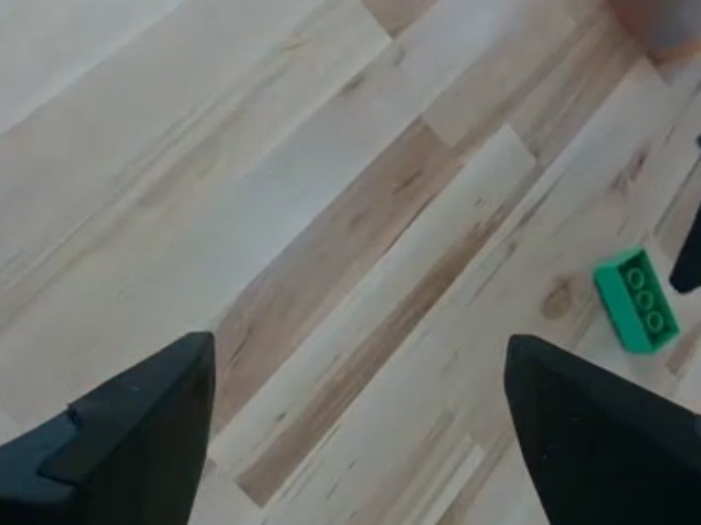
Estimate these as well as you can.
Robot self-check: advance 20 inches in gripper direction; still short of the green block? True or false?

false

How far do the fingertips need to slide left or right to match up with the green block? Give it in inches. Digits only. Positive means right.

7.6

